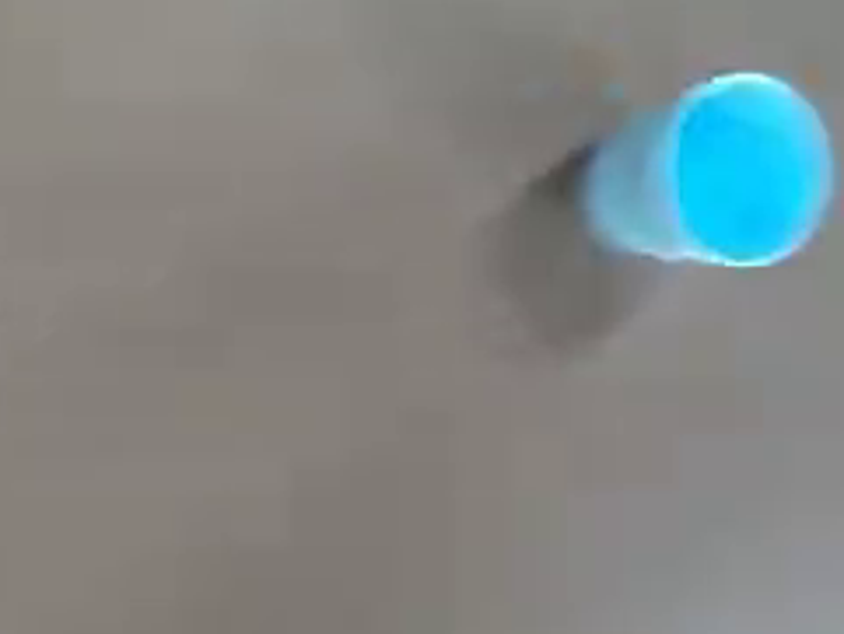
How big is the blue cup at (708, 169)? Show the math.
True size ≈ 10.1 cm
Opposite edges: (586, 169), (831, 169)
Size in pixels = 831 - 586 = 245 px
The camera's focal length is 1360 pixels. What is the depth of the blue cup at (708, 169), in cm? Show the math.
Distance from the camera = focal length * true size / size in pixels = 1360 * 10.1 / 245 = 56.1 cm
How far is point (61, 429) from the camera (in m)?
0.55
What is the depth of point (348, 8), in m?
0.57
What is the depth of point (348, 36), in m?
0.57
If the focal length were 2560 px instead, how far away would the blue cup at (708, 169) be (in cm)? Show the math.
Distance from the camera = focal length * true size / size in pixels = 2560 * 10.1 / 245 = 105.5 cm
